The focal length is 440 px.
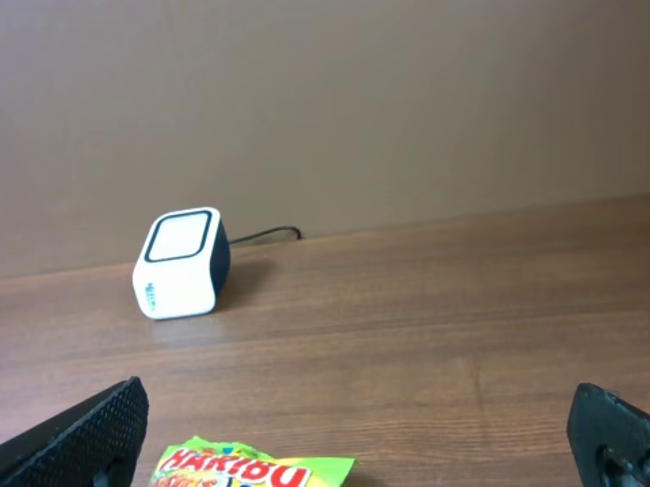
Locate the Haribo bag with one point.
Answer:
(253, 470)

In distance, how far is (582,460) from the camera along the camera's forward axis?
0.085m

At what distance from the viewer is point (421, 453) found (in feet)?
0.947

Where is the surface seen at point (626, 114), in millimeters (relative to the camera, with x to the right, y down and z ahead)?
(390, -167, 535)

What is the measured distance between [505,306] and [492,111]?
27.1 cm

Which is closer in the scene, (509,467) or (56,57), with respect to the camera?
(509,467)

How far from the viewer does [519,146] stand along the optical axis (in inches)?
22.29

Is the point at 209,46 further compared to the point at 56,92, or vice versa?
the point at 56,92

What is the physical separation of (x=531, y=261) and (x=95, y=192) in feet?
1.945

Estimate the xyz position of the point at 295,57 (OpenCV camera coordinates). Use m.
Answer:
(-0.034, -0.229, 0.543)

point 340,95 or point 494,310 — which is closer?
point 494,310

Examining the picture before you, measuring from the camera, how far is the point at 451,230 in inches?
23.06

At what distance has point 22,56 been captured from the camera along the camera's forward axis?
57.2 cm

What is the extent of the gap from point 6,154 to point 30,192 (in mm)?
58

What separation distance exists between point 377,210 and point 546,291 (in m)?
0.268

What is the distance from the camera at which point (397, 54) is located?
1.736 ft

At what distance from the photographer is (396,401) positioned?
1.100 ft

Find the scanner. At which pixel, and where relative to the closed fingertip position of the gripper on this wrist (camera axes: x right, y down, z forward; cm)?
[182,264], offset (-16.3, -1.1, 40.2)

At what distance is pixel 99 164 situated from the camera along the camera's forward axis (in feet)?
2.069
